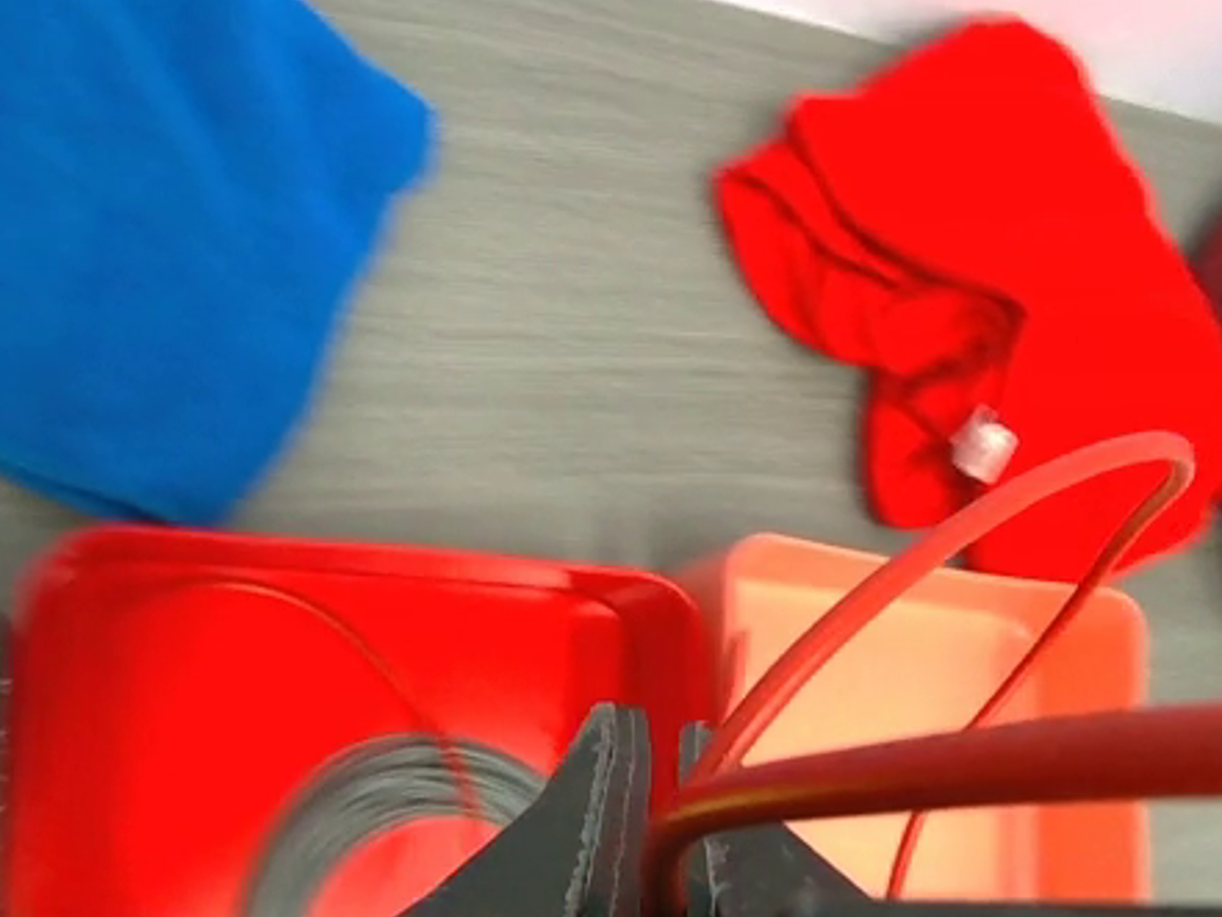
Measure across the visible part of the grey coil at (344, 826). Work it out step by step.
Real size ~ 8.1 cm
Endpoints: (258, 869), (499, 751)
Size in the image = sqrt((499 - 258)**2 + (869 - 751)**2) = 268 px
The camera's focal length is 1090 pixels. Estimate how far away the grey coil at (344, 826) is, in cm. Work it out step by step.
Depth = focal length * real size / size in the image = 1090 * 8.1 / 268 = 32.9 cm
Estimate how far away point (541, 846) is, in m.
0.096
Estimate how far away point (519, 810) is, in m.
0.357
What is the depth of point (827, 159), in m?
0.417
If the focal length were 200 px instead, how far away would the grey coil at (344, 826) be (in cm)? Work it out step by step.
Depth = focal length * real size / size in the image = 200 * 8.1 / 268 = 6.0 cm
